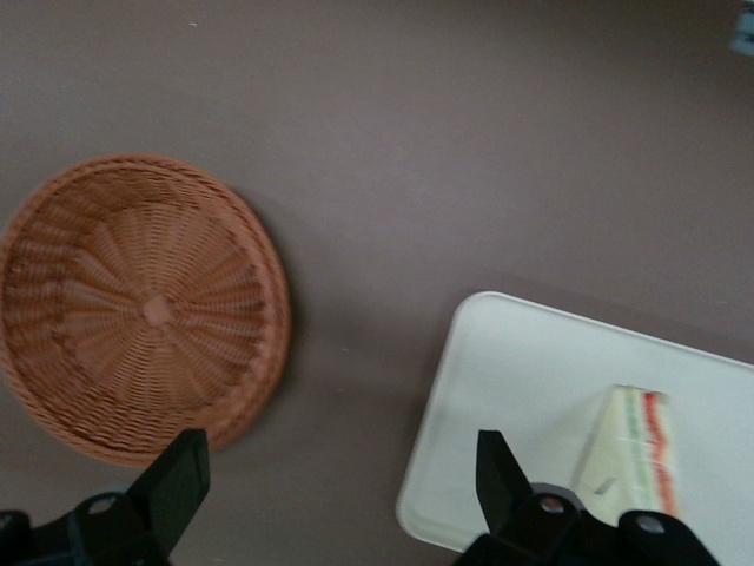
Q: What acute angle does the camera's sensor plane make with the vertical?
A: Around 84 degrees.
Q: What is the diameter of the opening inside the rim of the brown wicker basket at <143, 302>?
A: Around 27cm.
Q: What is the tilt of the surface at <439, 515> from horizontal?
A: Around 0 degrees.
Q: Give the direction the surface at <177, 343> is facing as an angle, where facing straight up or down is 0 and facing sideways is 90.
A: Around 0 degrees.
